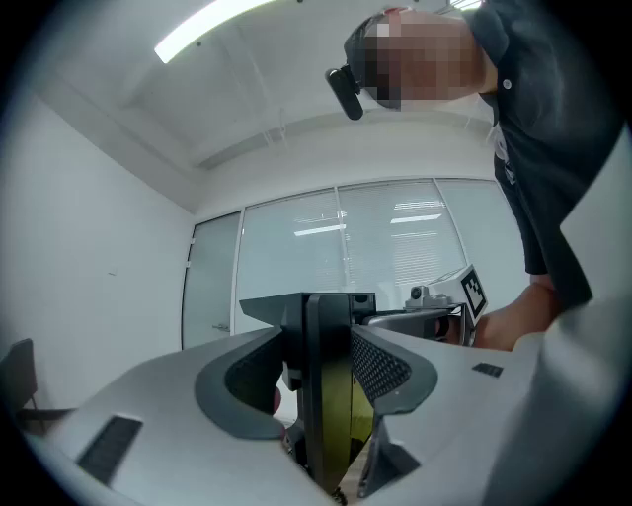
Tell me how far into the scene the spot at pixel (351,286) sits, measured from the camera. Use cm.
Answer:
Approximately 111.7 cm
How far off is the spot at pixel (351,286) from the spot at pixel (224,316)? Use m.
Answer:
Approximately 1.291 m
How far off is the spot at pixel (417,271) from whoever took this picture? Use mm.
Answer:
Approximately 1019 mm
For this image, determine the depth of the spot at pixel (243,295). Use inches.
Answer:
Approximately 52.6 in
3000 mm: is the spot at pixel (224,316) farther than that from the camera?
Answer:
No
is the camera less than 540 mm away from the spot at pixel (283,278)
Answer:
No
